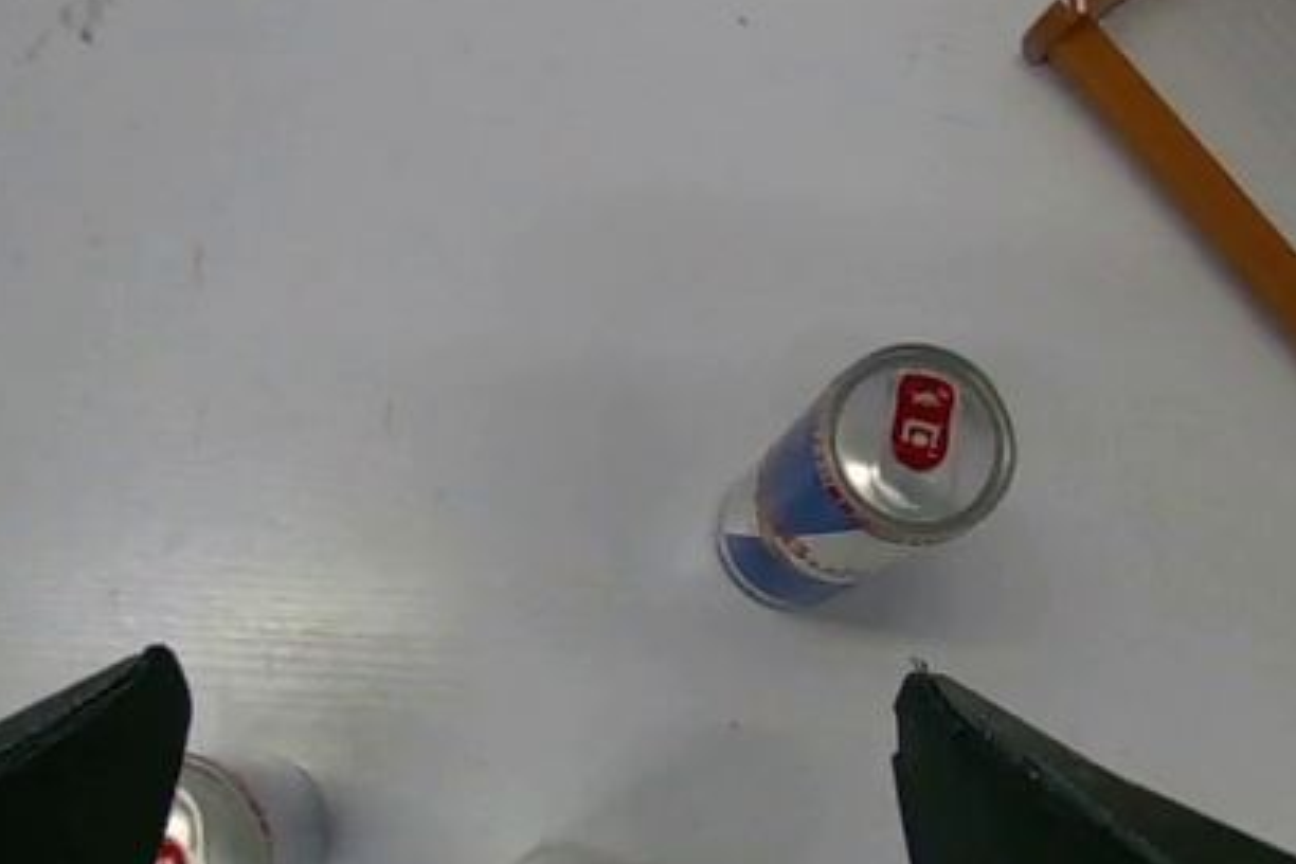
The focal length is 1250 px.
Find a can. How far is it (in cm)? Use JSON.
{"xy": [897, 459], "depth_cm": 31.5}
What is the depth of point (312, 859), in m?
0.398
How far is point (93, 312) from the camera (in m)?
0.433
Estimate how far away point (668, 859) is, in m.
0.420
